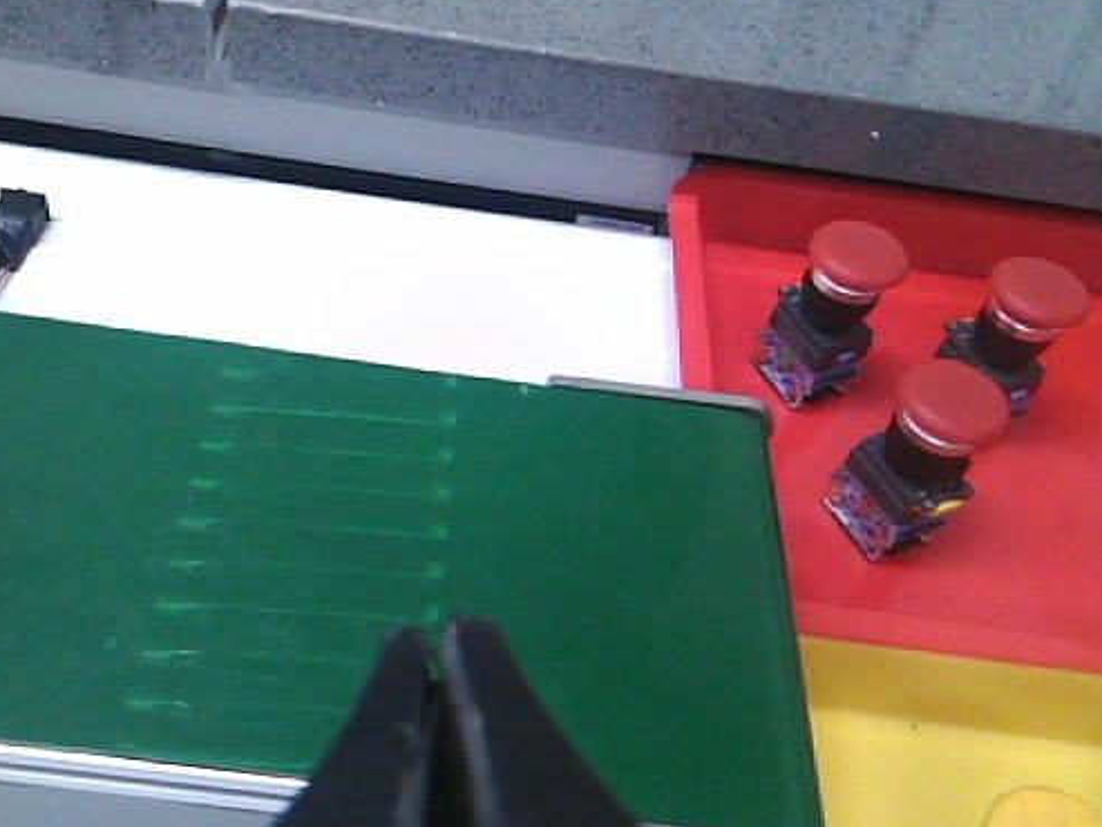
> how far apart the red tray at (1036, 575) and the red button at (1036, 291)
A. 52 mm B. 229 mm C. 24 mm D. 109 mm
D
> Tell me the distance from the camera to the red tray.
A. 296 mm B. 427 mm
B
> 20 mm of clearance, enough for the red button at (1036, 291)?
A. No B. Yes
A
